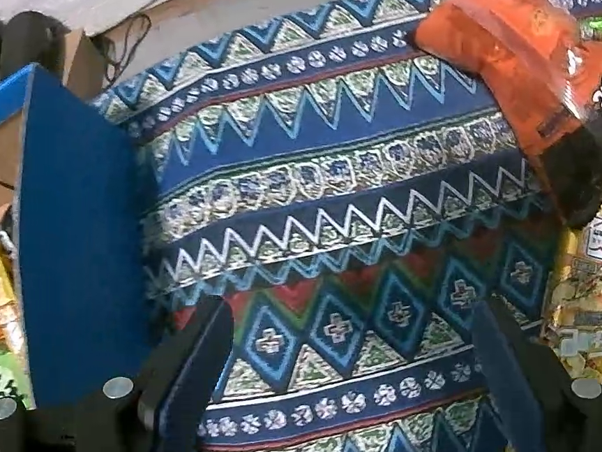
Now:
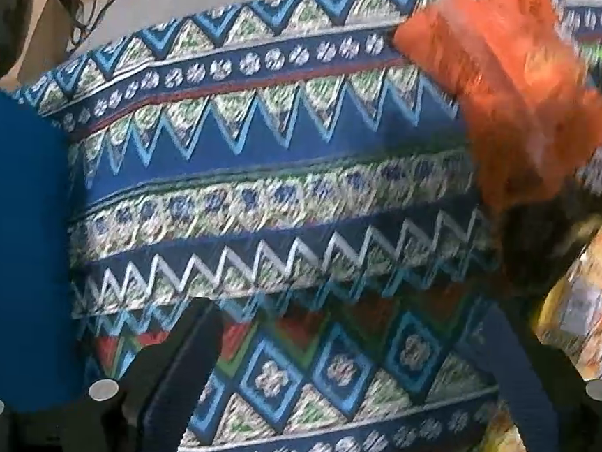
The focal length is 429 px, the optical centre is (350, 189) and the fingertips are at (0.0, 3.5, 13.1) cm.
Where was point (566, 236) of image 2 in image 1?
[582, 182]
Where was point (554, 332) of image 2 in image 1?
[580, 259]
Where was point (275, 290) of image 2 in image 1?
[335, 249]
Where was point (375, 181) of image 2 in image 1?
[413, 151]
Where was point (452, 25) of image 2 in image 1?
[465, 10]
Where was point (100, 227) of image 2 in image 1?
[173, 212]
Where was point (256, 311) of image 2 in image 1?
[320, 268]
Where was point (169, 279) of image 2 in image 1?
[241, 247]
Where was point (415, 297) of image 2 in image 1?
[457, 245]
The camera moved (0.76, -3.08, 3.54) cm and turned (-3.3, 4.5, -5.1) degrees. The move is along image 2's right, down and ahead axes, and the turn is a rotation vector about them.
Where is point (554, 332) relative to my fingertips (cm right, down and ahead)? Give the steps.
Match in image 1: (580, 259)
Lens distortion: too large to triangulate
Estimated depth ~ 17.2 cm
Right of the camera ~ 9.3 cm
Down from the camera ~ 6.5 cm
From the fingertips = (right, down, depth) - fingertips = (9.3, 6.5, 17.2) - (0.0, 3.5, 13.1) = (9.3, 3.0, 4.1) cm
Would closing now pinch that exact spot? no
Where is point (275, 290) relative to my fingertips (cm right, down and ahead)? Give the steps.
Match in image 1: (335, 249)
Lens distortion: small
Without the rotation = (335, 249) rotated by (3.3, -4.5, 5.1) degrees = (297, 221)
Shift in y = 221 - 290 = -69 px
Pixels from centre = 221 - 189 = 32 px
Depth = (focal length * move down - pixels from centre * move ahead) / shift = (429 * (-3.08) - 32 * 3.54) / (-69) = (-1321.32 - 113.28) / (-69) = -1434.6 / (-69) = 20.8 cm
Right of the camera ~ -3.7 cm
Down from the camera ~ 5.1 cm
From the fingertips = (right, down, depth) - fingertips = (-3.7, 5.1, 20.8) - (0.0, 3.5, 13.1) = (-3.7, 1.6, 7.7) cm
Would closing now pinch that exact spot? no
